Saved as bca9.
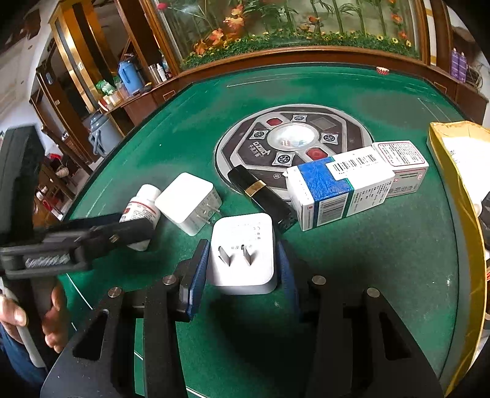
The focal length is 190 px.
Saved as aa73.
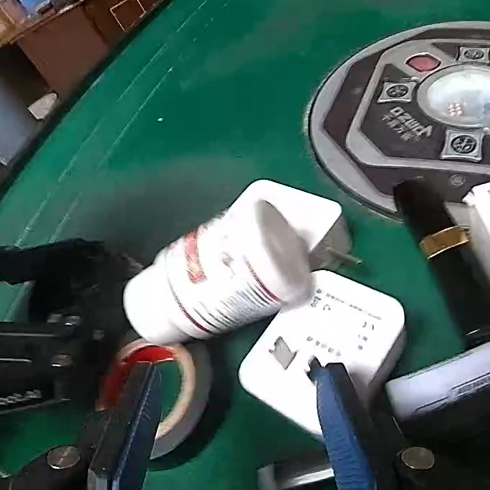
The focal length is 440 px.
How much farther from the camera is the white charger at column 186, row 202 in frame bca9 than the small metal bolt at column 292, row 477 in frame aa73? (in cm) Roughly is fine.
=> 3
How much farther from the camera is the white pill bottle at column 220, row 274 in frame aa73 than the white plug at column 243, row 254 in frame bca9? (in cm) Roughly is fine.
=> 4
